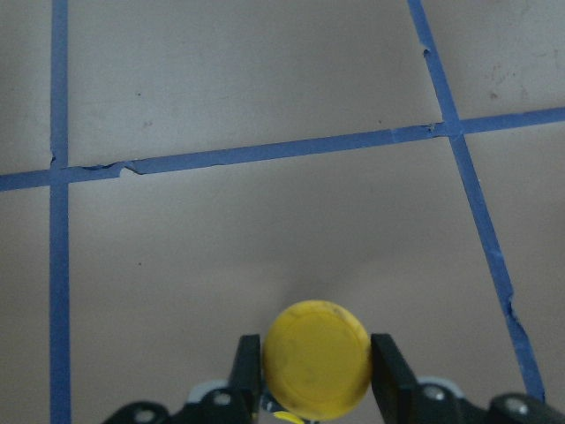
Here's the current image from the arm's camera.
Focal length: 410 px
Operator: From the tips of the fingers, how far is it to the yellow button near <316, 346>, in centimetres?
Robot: 2.2
